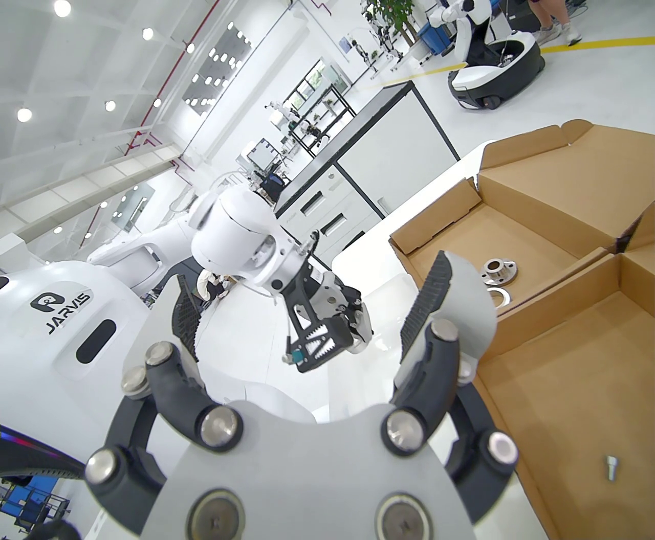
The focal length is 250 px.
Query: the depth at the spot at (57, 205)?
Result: 404.9 cm
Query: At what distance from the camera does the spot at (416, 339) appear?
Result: 8.3 cm
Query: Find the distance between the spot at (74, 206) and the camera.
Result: 426.5 cm
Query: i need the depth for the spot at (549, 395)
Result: 25.8 cm
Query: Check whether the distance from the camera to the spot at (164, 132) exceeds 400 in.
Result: No
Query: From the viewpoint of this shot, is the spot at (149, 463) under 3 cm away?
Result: No
